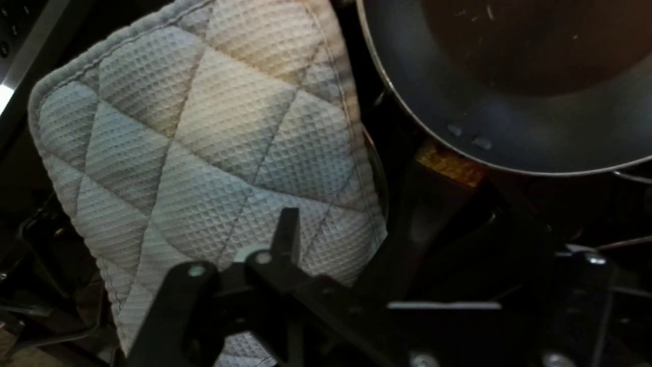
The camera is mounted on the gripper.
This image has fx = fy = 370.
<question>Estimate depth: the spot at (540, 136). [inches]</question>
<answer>Roughly 7.9in.</answer>
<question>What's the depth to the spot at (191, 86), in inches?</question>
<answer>Approximately 7.1in.</answer>
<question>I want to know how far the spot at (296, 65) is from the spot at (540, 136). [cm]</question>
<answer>Just about 13.5cm.</answer>
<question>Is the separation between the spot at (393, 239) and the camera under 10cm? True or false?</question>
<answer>False.</answer>
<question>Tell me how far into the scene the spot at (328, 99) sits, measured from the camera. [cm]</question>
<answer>The spot at (328, 99) sits about 17.8cm away.</answer>
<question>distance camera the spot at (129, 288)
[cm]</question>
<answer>Roughly 23.5cm.</answer>
